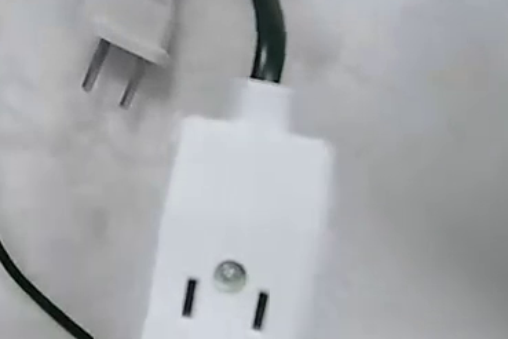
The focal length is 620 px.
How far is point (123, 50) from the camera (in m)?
0.18
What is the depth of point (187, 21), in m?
0.18
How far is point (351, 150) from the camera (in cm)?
18.3
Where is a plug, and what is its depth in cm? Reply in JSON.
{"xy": [244, 223], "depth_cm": 10.1}
